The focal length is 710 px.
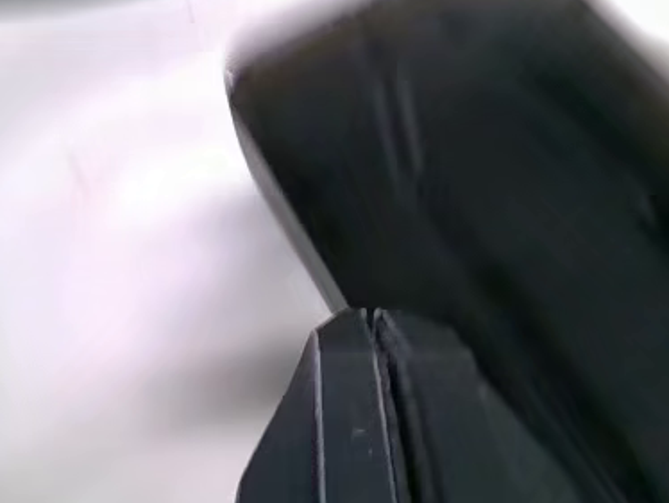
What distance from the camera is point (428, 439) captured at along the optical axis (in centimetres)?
6.5

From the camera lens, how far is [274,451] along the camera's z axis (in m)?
0.07

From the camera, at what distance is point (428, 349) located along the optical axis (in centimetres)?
7.7

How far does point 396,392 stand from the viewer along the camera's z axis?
72mm

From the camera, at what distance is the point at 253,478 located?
0.206 feet

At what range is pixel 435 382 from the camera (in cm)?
7.2

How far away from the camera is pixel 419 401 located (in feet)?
0.23
